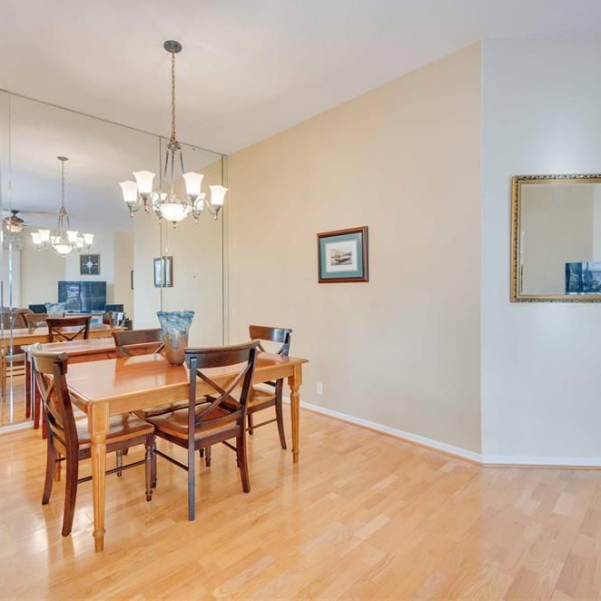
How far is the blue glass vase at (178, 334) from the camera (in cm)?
245.3
